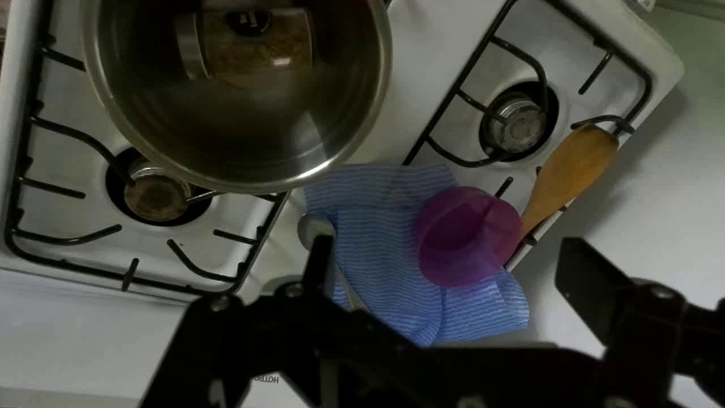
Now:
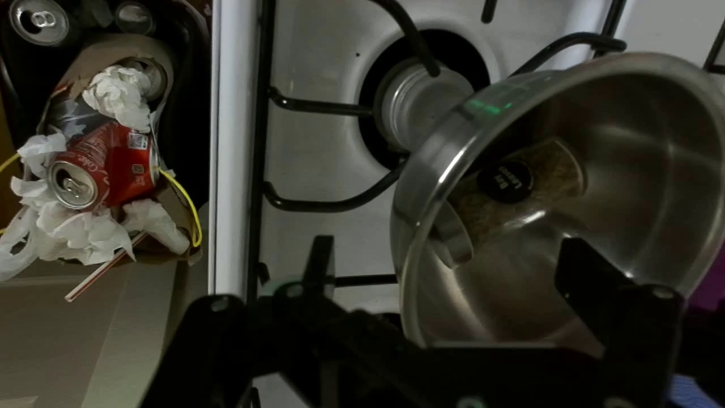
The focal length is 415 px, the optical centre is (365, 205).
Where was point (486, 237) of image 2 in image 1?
[224, 64]
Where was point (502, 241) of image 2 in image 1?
[242, 76]
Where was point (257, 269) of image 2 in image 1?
[46, 41]
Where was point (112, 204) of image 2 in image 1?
out of view
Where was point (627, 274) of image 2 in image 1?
[330, 135]
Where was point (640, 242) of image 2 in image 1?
[344, 113]
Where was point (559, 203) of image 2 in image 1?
[292, 60]
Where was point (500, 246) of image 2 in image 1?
[240, 80]
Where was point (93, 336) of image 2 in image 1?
out of view
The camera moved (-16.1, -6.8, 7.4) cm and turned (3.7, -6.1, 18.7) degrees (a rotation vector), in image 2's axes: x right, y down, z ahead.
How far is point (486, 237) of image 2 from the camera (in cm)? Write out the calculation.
Match in image 1: (224, 64)
Lens distortion: small
Corrected for the turn = (224, 64) rotated by (-3.7, 6.1, -18.7) degrees = (242, 140)
Parallax in x = 242 - 486 = -244 px
Pixels from centre = 242 - 365 = -123 px
Depth = (focal length * move right - pixels from centre * move ahead) / parallax = (415 * (-16.1) - (-123) * 7.4) / (-244) = (-6681.5 - (-910.2)) / (-244) = -5771.3 / (-244) = 23.7 cm
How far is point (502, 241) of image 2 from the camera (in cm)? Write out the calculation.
Match in image 1: (242, 76)
Lens distortion: small
Corrected for the turn = (242, 76) rotated by (-3.7, 6.1, -18.7) degrees = (261, 145)
Parallax in x = 261 - 502 = -241 px
Pixels from centre = 261 - 365 = -104 px
Depth = (focal length * move right - pixels from centre * move ahead) / parallax = (415 * (-16.1) - (-104) * 7.4) / (-241) = (-6681.5 - (-769.6)) / (-241) = -5911.9 / (-241) = 24.5 cm
